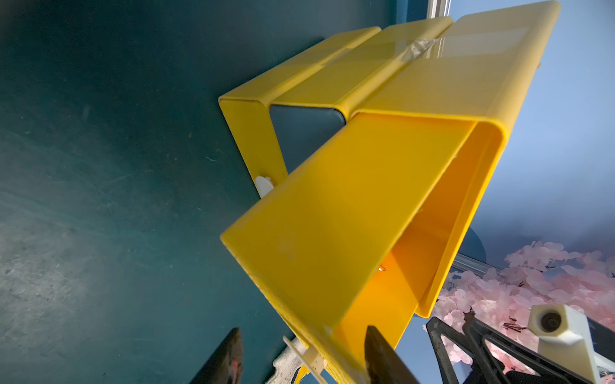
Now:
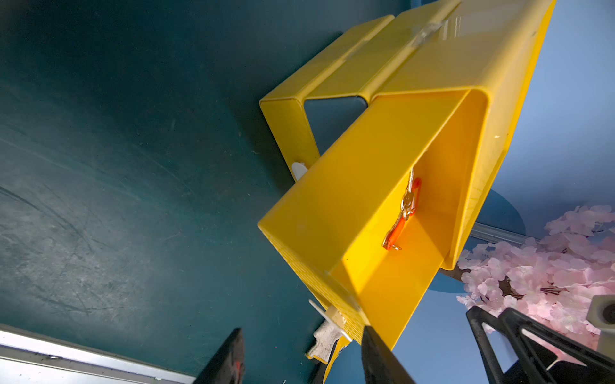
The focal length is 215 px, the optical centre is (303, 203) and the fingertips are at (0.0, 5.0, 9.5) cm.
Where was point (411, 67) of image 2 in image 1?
[399, 84]
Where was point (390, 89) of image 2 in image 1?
[375, 106]
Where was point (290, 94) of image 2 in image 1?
[253, 95]
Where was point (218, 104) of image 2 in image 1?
[160, 94]
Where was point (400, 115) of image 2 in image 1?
[390, 141]
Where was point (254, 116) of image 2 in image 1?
[211, 116]
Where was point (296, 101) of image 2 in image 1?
[260, 105]
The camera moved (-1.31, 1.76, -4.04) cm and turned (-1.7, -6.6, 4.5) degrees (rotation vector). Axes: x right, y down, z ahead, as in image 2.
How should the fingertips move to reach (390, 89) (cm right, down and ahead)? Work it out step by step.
Match in image 1: (375, 106)
Lens distortion: small
With the camera's turn undone = (375, 106) rotated by (1.7, 6.6, -4.5) degrees = (396, 87)
Parallax in x = 396 − 390 = 6 px, too small to triangulate
Estimated depth ≈ 15.7 cm
Right of the camera ≈ 6.4 cm
Down from the camera ≈ -7.8 cm
From the fingertips = (right, down, depth) − fingertips = (6.4, -7.8, 15.7) − (0.0, 5.0, 9.5) = (6.4, -12.8, 6.2) cm
Between the fingers? no
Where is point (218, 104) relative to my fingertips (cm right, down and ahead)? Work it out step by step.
Match in image 1: (160, 94)
Lens distortion: small
With the camera's turn undone = (160, 94) rotated by (1.7, 6.6, -4.5) degrees = (184, 104)
Parallax in x = 184 − 218 = -34 px
Pixels from centre = 184 − 303 = -119 px
Depth = (focal length × move right − pixels from centre × move ahead) / parallax = (215 × (-1.31) − (-119) × (-4.04)) / (-34) = (-281.65 − 480.76) / (-34) = -762.41 / (-34) = 22.4 cm
Right of the camera ≈ -8.9 cm
Down from the camera ≈ -9.7 cm
From the fingertips = (right, down, depth) − fingertips = (-8.9, -9.7, 22.4) − (0.0, 5.0, 9.5) = (-8.9, -14.7, 12.9) cm
Between the fingers? no
